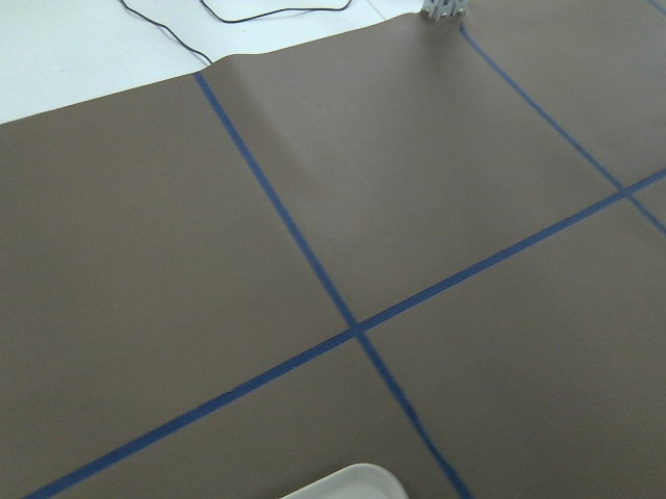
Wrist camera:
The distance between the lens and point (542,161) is 63.0 centimetres.
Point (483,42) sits 73.9 centimetres from the camera.
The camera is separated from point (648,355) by 50.8 centimetres.
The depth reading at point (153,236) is 48.6 centimetres.
